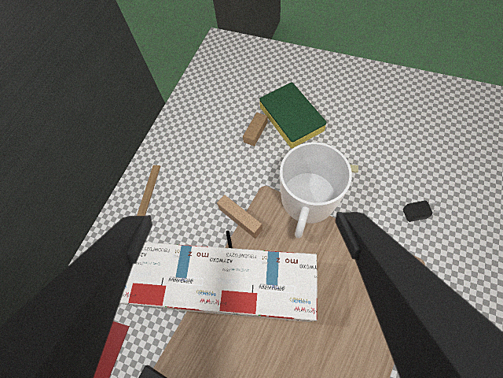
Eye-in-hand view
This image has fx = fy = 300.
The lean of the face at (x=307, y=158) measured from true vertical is 3 degrees.
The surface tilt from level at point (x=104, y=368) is 0 degrees.
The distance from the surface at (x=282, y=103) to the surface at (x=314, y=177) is 14.5 cm.
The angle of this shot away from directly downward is 25 degrees.
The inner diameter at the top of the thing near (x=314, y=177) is 8.6 cm.
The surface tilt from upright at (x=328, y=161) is 2 degrees.
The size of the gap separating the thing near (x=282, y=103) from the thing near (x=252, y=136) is 0.4 cm.
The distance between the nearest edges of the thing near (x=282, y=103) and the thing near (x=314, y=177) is 5.0 cm.
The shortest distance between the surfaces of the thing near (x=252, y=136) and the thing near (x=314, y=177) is 8.6 cm.
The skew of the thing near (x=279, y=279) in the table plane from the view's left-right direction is 5 degrees.
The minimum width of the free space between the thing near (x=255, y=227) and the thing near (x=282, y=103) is 14.1 cm.
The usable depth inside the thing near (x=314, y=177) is 7.8 cm.
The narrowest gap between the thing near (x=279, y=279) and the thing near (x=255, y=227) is 3.6 cm.
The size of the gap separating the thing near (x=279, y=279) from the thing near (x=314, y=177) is 2.9 cm.
